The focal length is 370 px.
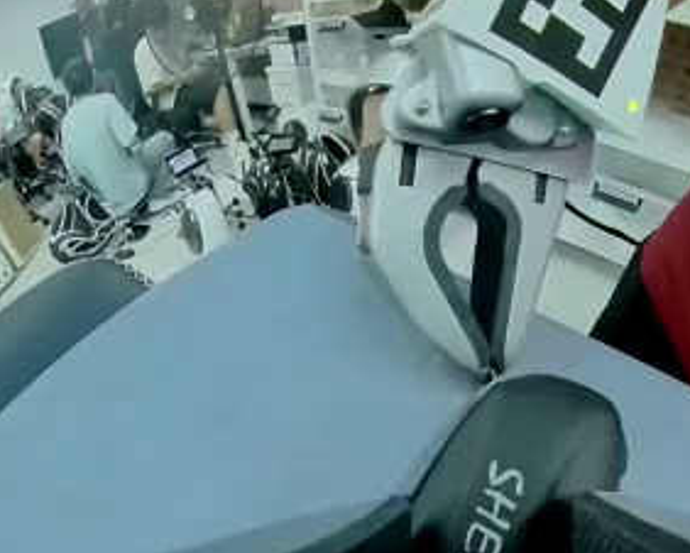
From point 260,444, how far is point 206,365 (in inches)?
3.02

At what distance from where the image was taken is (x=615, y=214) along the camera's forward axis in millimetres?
1080

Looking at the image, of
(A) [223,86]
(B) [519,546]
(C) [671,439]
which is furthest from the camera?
(A) [223,86]

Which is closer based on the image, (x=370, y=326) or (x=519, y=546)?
(x=519, y=546)

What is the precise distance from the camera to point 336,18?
1.757 meters

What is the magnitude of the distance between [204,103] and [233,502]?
140.19 inches

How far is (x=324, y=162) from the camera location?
166.4 centimetres

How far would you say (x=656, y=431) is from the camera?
0.137 meters

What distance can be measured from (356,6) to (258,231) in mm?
1806

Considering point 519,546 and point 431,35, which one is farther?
point 431,35

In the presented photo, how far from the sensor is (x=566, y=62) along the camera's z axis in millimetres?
104

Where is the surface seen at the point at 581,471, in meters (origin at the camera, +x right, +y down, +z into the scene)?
(0.068, 0.061, 0.087)

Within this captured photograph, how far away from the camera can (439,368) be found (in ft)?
0.678

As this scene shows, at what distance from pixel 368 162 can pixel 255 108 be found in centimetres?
344.9

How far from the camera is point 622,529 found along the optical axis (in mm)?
49

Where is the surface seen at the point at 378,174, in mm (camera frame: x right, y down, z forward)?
(11, -38, 138)

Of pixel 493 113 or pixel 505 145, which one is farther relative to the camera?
pixel 505 145

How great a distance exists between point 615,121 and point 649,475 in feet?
0.556

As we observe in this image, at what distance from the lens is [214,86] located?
10.017 feet

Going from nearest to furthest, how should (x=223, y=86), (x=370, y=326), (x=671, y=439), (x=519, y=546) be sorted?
1. (x=519, y=546)
2. (x=671, y=439)
3. (x=370, y=326)
4. (x=223, y=86)

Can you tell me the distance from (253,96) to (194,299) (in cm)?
334.4

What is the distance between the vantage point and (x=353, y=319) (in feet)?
0.831

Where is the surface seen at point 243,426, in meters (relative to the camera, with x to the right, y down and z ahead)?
(-0.061, 0.083, 0.210)
